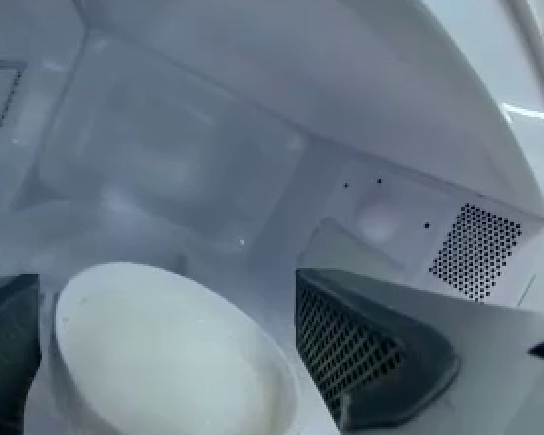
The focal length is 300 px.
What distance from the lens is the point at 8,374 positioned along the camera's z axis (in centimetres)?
5.9

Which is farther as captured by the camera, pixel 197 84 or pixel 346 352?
pixel 197 84

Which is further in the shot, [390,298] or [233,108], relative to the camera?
[233,108]

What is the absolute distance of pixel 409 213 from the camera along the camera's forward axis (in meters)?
0.251

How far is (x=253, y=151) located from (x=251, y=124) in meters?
0.031

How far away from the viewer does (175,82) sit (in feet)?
0.816

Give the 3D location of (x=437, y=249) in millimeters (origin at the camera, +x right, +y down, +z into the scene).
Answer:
(122, 27, 231)

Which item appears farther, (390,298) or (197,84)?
(197,84)

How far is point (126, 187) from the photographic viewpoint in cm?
26.9

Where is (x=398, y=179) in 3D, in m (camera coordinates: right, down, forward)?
(0.107, -0.028, 0.263)

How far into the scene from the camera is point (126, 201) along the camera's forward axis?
273mm

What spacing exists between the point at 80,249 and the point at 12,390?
149 millimetres

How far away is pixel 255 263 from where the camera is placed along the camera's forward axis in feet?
1.138

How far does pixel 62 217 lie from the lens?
203 millimetres

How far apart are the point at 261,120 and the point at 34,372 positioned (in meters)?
0.286

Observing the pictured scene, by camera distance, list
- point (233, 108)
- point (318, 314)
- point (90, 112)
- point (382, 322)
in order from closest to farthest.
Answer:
point (382, 322)
point (318, 314)
point (90, 112)
point (233, 108)

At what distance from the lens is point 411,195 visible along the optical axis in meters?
0.251

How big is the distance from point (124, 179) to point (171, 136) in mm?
65

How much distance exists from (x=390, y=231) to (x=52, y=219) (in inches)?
10.61

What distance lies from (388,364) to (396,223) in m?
0.212

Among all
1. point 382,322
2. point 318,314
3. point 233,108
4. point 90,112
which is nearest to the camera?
point 382,322

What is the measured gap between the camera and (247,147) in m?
0.314

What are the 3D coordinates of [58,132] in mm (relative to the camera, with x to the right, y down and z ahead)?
(-185, -68, 211)
